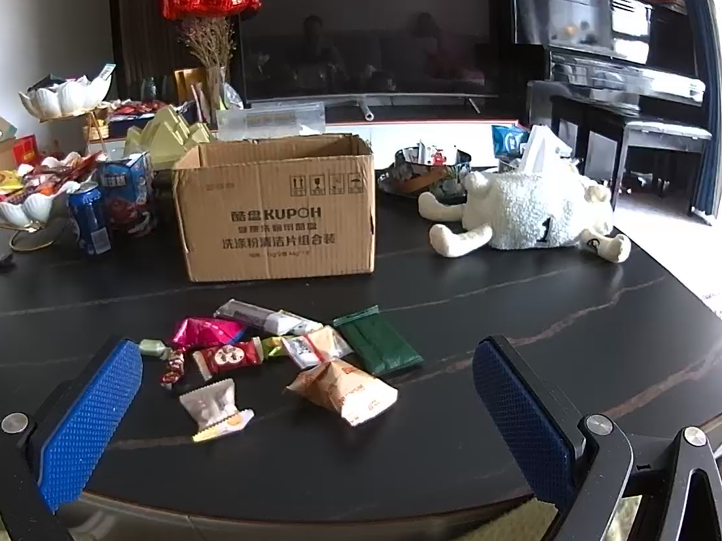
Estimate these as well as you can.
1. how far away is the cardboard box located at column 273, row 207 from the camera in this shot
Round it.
18 inches
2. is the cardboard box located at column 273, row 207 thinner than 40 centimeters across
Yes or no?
Yes
